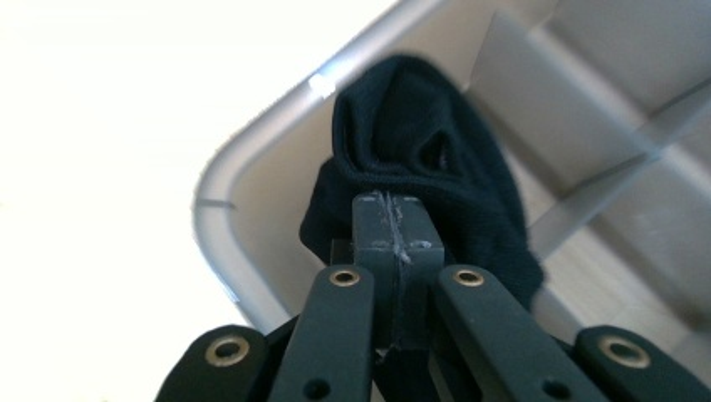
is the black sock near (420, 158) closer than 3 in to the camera no
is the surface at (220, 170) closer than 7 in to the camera yes
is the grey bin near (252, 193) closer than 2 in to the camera no
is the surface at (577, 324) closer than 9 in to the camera yes
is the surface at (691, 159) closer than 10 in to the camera yes
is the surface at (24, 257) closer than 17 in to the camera yes
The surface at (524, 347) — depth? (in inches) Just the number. 2.1
